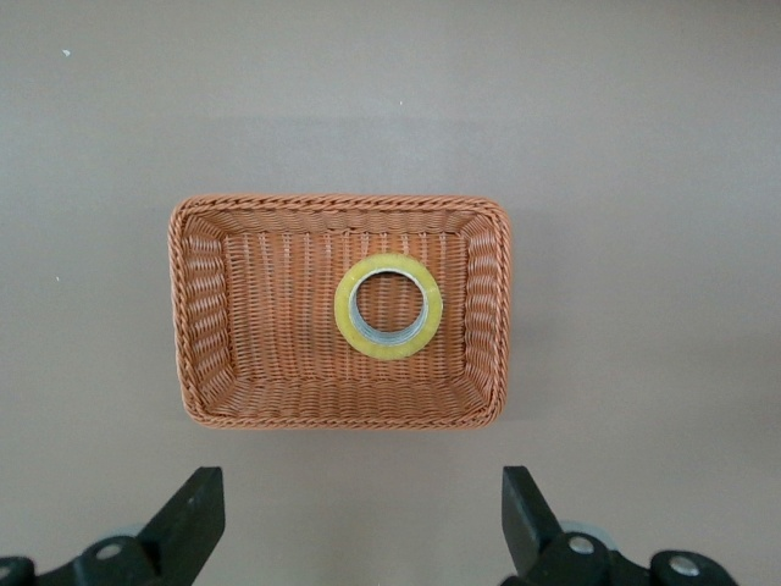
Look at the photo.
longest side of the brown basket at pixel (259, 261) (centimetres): 34.1
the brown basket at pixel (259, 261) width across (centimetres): 24.2
